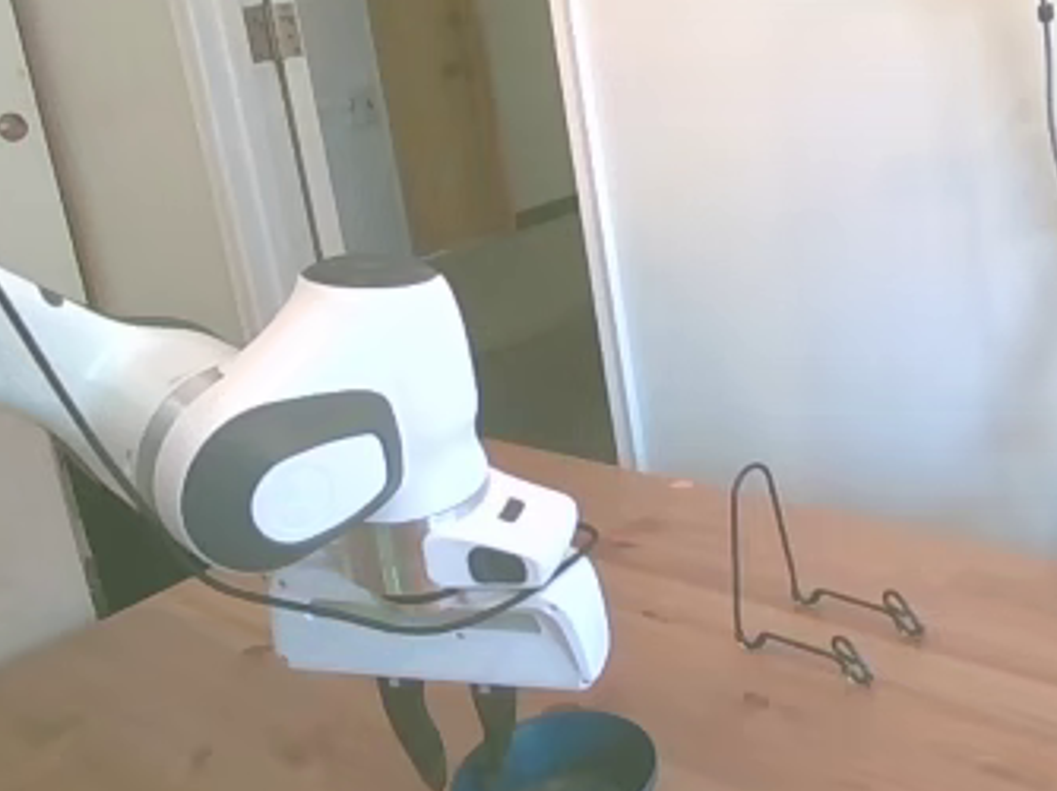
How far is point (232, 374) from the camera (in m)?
0.59
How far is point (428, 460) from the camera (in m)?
0.65
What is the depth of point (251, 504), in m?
0.56
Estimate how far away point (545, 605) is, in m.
0.67
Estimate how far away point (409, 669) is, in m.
0.72
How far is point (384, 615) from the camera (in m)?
0.71
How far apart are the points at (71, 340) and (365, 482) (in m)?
0.17
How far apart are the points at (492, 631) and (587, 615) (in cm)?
5.6
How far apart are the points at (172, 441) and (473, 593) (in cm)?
18.5
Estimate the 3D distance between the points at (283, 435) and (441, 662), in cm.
21.0
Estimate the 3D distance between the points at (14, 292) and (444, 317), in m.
0.20
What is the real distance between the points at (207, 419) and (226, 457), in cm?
2.2
